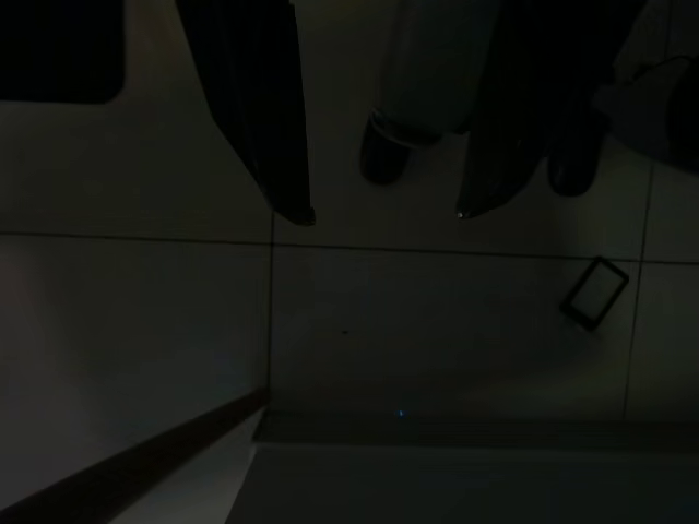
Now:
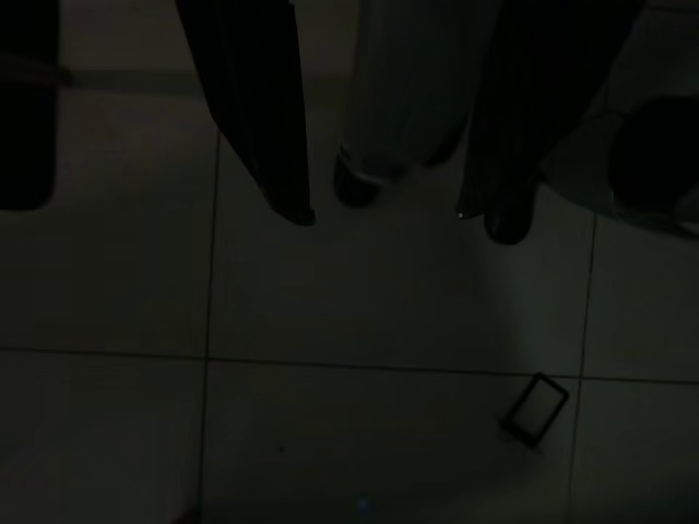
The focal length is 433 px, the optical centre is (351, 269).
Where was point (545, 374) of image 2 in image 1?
[605, 258]
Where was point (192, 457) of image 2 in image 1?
[260, 340]
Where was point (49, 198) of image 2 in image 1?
[121, 91]
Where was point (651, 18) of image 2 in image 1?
out of view
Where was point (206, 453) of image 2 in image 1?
[273, 336]
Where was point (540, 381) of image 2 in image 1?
[599, 265]
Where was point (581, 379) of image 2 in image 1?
[642, 262]
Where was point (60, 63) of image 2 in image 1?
out of view
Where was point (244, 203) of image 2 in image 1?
[305, 89]
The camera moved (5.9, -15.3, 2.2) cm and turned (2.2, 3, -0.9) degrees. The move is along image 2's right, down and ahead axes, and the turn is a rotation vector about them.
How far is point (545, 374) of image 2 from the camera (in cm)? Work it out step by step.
In image 1: (605, 258)
Lens distortion: small
Corrected for the turn = (605, 258) rotated by (-2.2, -3, 0.9) degrees = (575, 278)
Shift in y = 278 - 374 = -96 px
Pixels from centre = 278 - 269 = 9 px
Depth = (focal length * move down - pixels from centre * move ahead) / shift = (433 * (-15.3) - 9 * 2.2) / (-96) = (-6624.9 - 19.8) / (-96) = -6644.7 / (-96) = 69.2 cm
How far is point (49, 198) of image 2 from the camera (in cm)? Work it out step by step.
In image 1: (121, 91)
Lens distortion: small
Corrected for the turn = (121, 91) rotated by (-2.2, -3, 0.9) degrees = (98, 101)
Shift in y = 101 - 198 = -97 px
Pixels from centre = 101 - 269 = -168 px
Depth = (focal length * move down - pixels from centre * move ahead) / shift = (433 * (-15.3) - (-168) * 2.2) / (-97) = (-6624.9 - (-369.6)) / (-97) = -6255.3 / (-97) = 64.5 cm
